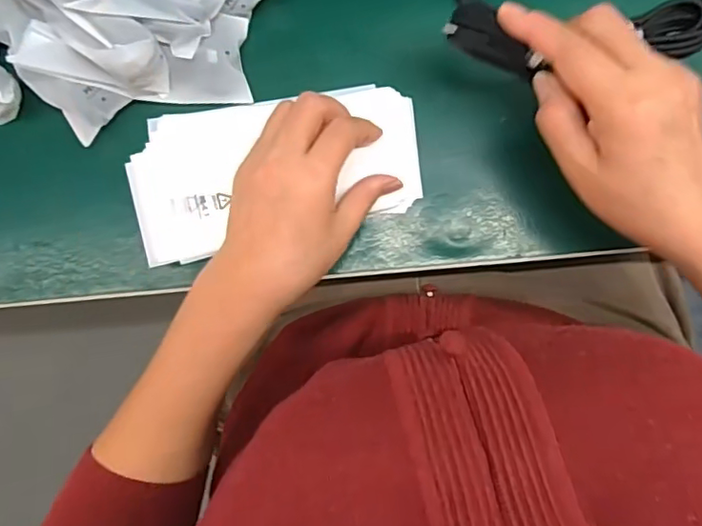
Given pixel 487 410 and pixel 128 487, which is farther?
pixel 128 487

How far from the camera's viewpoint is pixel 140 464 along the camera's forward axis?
0.31 meters

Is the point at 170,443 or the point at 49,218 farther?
the point at 49,218

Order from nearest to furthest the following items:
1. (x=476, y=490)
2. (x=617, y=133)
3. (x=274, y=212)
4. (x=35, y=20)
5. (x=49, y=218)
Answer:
1. (x=476, y=490)
2. (x=617, y=133)
3. (x=274, y=212)
4. (x=35, y=20)
5. (x=49, y=218)

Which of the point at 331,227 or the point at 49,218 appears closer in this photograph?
the point at 331,227

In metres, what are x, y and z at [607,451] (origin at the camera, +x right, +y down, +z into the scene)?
(0.089, 0.065, 0.215)

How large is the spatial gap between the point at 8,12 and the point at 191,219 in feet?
0.61

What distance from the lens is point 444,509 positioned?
0.21m

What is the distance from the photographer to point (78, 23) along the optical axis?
1.112 ft

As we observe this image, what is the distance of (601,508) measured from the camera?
203mm

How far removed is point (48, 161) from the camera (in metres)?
0.38

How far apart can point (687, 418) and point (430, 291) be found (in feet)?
0.63

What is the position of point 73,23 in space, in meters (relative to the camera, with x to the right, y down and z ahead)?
(-0.178, -0.154, 0.341)

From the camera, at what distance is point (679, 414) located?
0.725 feet

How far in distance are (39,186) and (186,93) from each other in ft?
0.42

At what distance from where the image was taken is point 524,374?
0.24 meters

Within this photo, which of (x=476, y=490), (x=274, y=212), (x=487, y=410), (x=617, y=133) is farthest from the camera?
(x=274, y=212)

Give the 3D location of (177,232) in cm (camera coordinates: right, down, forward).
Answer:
(-11.5, -2.1, 36.7)

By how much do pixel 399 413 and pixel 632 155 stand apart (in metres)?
0.17

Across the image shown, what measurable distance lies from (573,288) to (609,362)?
0.25 m

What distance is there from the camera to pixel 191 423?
32.2 centimetres

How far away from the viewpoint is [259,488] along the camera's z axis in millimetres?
236

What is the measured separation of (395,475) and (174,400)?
15.1cm
